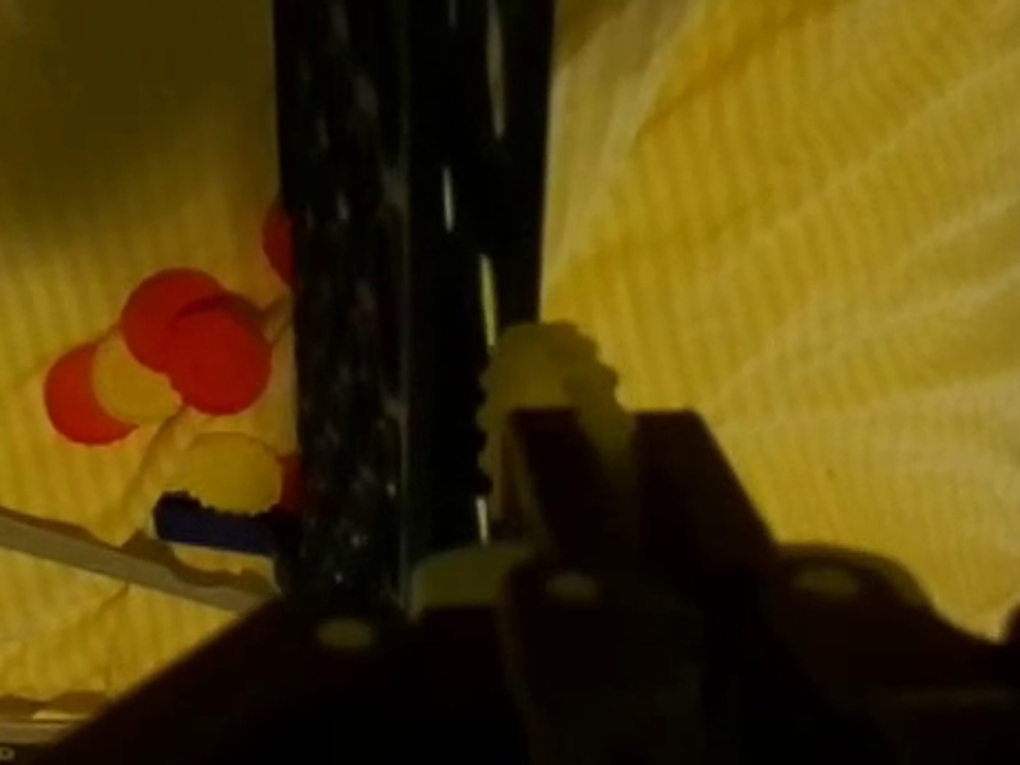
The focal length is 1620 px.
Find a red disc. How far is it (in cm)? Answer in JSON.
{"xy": [213, 339], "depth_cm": 46.3}
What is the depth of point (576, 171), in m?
0.415
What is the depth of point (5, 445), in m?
0.477
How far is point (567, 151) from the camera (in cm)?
40.9
